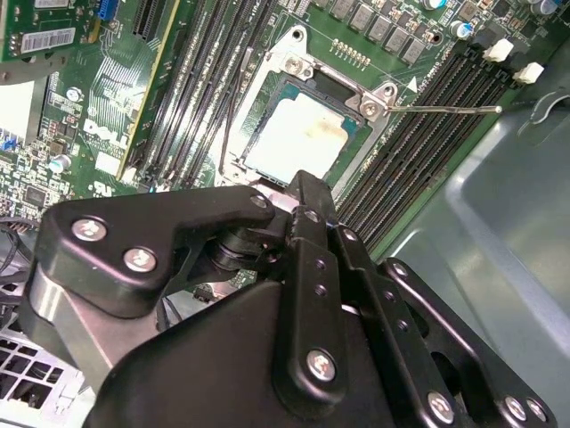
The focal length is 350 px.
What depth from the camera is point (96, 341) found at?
0.200 feet

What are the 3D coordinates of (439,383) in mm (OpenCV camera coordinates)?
(32, 36, 72)

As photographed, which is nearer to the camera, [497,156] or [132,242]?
[132,242]

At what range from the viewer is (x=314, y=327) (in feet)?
0.227

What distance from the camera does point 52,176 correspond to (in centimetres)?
21.9

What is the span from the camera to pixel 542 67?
0.545ft

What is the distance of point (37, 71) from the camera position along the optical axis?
5.78 inches

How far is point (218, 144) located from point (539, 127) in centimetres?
16.9

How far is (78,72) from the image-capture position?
0.187m

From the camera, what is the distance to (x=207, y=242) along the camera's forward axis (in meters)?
0.109

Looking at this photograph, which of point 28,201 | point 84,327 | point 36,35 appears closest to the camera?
point 84,327

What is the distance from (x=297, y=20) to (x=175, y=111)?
81mm

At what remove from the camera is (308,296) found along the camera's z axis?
7.8cm

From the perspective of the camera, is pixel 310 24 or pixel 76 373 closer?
pixel 310 24

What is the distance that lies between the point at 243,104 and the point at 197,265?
116mm

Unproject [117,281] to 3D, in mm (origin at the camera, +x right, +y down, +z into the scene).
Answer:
(-30, 12, 63)

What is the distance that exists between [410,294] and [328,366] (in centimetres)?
5.7

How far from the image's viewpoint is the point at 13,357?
0.234m

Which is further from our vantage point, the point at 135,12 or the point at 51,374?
the point at 51,374

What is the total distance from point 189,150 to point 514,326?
18.2 cm

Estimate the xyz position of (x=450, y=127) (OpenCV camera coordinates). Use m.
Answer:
(0.093, -0.047, 0.196)

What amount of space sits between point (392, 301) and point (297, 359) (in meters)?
0.042

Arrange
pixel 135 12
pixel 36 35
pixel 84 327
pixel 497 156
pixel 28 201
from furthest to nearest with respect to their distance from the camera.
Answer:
1. pixel 28 201
2. pixel 497 156
3. pixel 135 12
4. pixel 36 35
5. pixel 84 327
